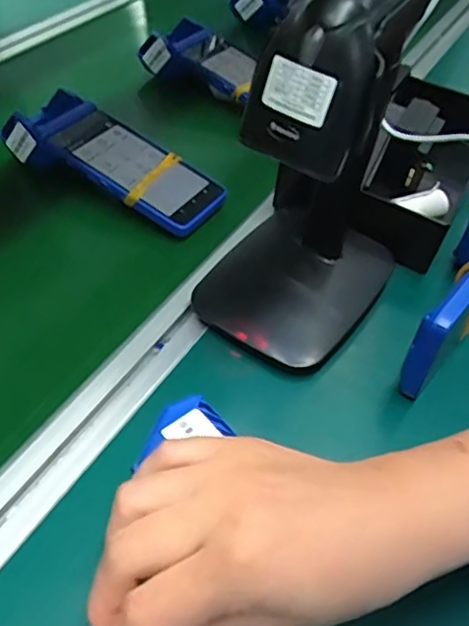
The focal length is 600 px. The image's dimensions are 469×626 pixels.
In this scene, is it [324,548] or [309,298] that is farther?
[309,298]

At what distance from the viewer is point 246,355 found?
17.93 inches

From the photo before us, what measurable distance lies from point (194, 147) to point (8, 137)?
261mm

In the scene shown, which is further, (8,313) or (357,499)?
(8,313)

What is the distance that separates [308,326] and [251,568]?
0.28 m

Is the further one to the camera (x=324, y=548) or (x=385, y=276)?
(x=385, y=276)

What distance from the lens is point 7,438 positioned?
906mm

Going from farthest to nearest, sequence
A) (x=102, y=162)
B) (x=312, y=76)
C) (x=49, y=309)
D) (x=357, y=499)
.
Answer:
(x=49, y=309) → (x=102, y=162) → (x=312, y=76) → (x=357, y=499)

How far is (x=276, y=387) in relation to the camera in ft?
1.49

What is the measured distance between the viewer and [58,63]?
824 mm

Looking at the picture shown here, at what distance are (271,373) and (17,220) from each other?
50.4cm

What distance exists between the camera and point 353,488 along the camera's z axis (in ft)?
0.80

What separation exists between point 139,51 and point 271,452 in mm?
640

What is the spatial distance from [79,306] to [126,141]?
339 millimetres

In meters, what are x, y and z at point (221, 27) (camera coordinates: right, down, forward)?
(-0.021, -0.440, 0.954)

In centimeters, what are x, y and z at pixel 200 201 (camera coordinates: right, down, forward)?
(-3.2, -10.6, 58.0)

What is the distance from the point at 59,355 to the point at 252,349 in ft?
1.72

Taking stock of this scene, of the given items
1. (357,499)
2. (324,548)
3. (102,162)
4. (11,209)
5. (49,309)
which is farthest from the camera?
(49,309)

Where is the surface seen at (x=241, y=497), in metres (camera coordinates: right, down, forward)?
(0.003, 0.070, 0.225)

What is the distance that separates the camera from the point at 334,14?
0.32 m

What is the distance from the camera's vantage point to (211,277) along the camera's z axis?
1.606ft

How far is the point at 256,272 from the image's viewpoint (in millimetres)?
499

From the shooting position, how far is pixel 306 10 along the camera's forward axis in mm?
322
